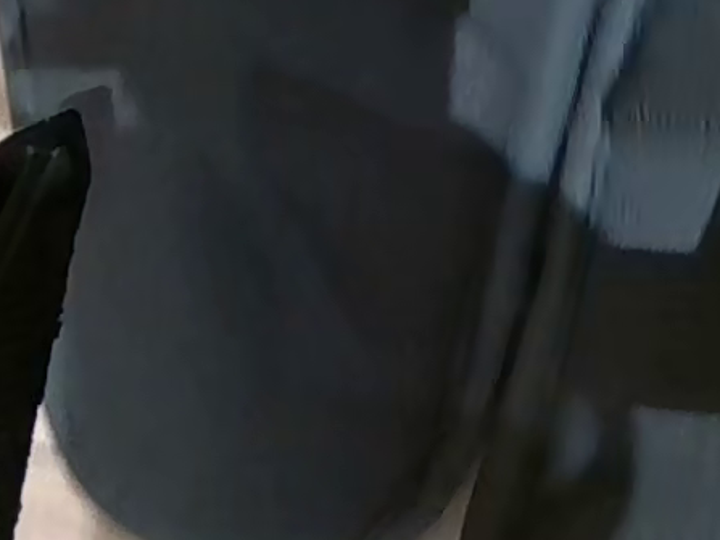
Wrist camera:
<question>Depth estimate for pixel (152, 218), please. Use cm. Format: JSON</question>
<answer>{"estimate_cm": 15.4}</answer>
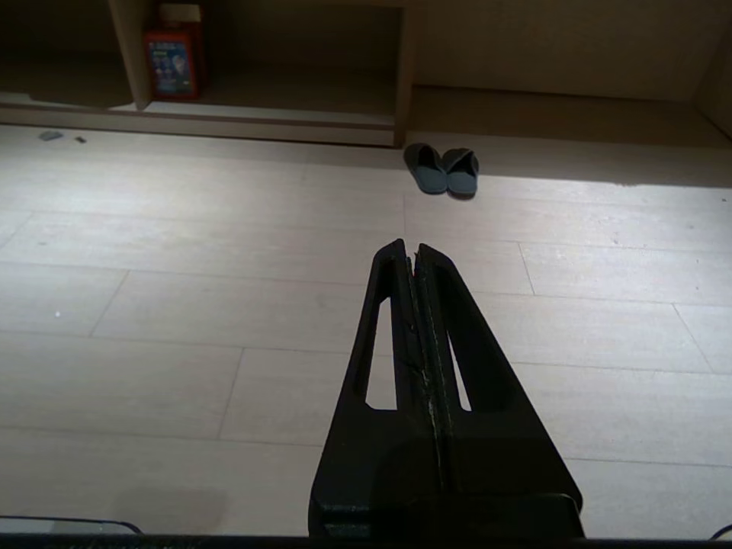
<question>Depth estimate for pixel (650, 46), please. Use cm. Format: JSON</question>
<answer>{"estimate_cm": 180.9}</answer>
